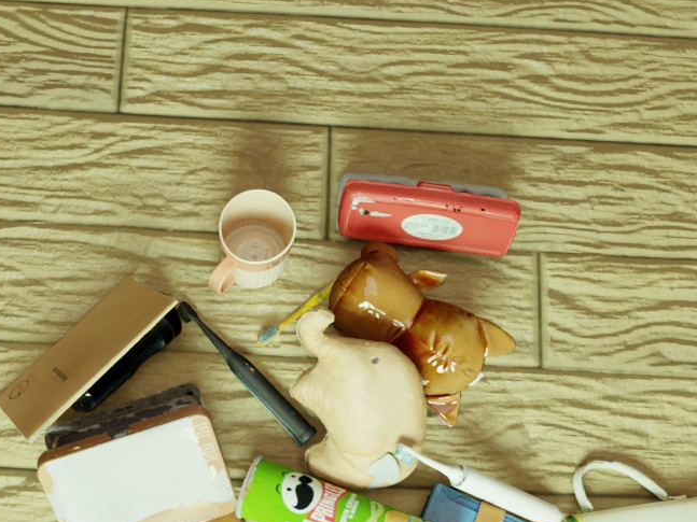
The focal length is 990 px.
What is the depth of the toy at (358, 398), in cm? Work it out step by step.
Opposite edges: (326, 309), (327, 480)
Real size ≈ 17.9 cm
Size in the image = √((327 − 326)² + (480 − 309)²) = 171 px
Distance = focal length × real size / size in the image = 990 × 17.9 / 171 = 103.6 cm
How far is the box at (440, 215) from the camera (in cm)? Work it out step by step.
Opposite edges: (338, 203), (517, 225)
Real size ≈ 20.8 cm
Size in the image = √((517 − 338)² + (225 − 203)²) = 180 px
Distance = focal length × real size / size in the image = 990 × 20.8 / 180 = 114.4 cm
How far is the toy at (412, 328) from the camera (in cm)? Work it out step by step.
Opposite edges: (347, 265), (478, 378)
Real size ≈ 19.0 cm
Size in the image = √((478 − 347)² + (378 − 265)²) = 173 px
Distance = focal length × real size / size in the image = 990 × 19.0 / 173 = 108.7 cm
